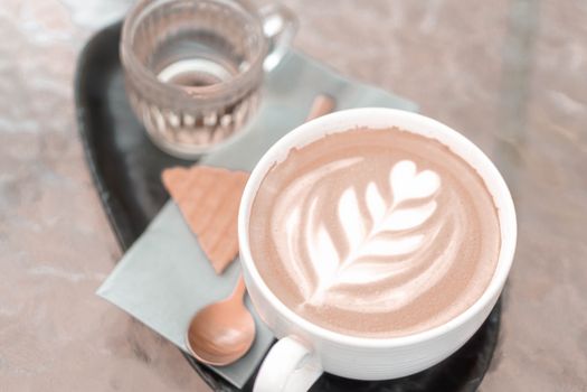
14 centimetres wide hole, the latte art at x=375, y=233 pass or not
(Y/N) Y
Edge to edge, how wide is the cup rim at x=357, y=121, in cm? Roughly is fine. Roughly 10 centimetres
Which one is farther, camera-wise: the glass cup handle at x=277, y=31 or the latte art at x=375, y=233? The glass cup handle
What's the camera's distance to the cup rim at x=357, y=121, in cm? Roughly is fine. Roughly 53 centimetres
